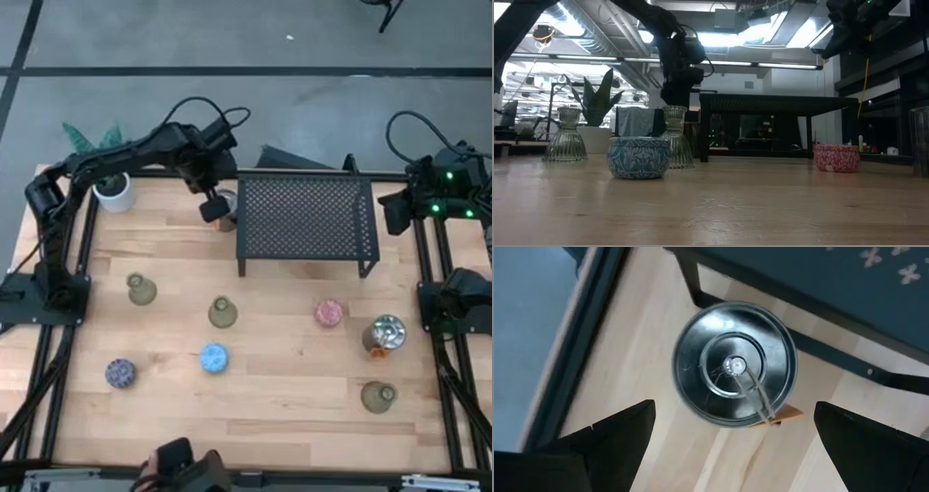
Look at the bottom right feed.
Ignoring sideways offset, the silvery candle stick holder @ (734, 364) is ahead of the fingertips along the approach axis by one inch.
